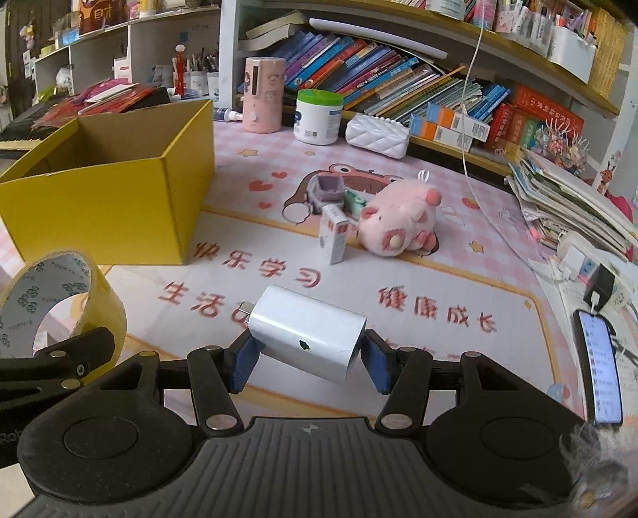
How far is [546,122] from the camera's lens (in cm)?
49.3

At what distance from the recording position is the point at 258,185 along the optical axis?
41.1 cm

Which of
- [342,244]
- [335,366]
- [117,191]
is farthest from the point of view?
[342,244]

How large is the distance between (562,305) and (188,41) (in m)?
1.260

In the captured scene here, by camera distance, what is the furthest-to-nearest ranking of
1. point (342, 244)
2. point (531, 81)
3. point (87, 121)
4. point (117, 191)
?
1. point (531, 81)
2. point (87, 121)
3. point (342, 244)
4. point (117, 191)

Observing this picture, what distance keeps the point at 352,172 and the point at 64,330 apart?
0.462 meters

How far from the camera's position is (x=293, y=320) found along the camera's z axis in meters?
0.119

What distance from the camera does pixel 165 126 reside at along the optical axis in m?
0.363

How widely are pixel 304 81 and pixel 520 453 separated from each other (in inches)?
29.77

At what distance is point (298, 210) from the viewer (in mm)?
376

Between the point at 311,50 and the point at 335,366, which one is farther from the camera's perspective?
the point at 311,50

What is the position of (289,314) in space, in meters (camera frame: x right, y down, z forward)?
(-0.008, 0.020, 0.121)

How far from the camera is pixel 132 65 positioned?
0.657 m

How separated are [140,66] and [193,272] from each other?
0.884 meters

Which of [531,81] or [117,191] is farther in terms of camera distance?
[531,81]

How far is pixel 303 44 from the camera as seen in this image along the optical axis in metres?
0.564

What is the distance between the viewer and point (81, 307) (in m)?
0.227

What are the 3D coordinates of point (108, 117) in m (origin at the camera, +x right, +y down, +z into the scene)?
(-0.302, -0.222, 0.332)

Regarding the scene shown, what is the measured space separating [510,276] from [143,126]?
56.1 centimetres

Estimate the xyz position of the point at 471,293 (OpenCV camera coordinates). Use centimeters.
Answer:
(18.4, 3.3, 30.2)

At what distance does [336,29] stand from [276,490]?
71.4 centimetres

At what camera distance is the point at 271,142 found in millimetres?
540

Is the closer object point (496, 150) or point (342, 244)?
point (342, 244)
